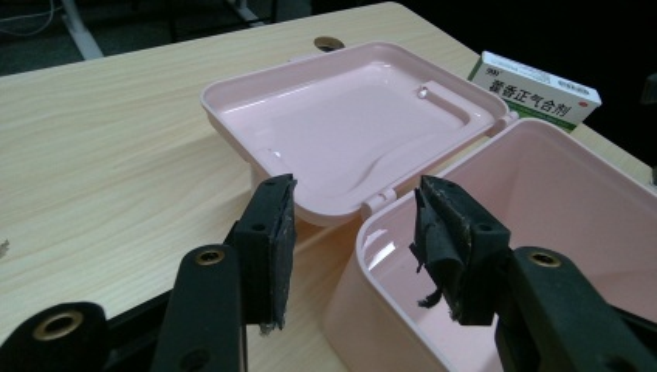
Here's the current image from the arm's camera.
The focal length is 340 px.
Query: Please tell me the depth of the lid seen at <349, 123> as seen from the camera.
a: 136 mm
b: 67 mm
c: 570 mm
d: 279 mm
Result: d
Query: Depth to the point at <259, 264>, please.
a: 155 mm
b: 322 mm
c: 671 mm
d: 74 mm
Result: d
Query: Any idea how far the point at <301, 296> is from the lid seen at <349, 123>?
a: 71 mm
b: 147 mm
Result: b
